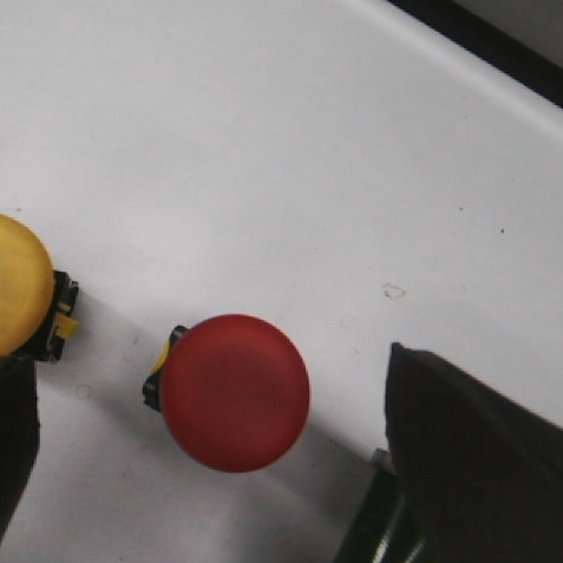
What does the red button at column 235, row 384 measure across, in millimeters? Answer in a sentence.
Edge to edge, the red button at column 235, row 384 spans 38 millimeters.

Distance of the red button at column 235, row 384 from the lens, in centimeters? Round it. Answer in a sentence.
The depth of the red button at column 235, row 384 is 15 centimeters.

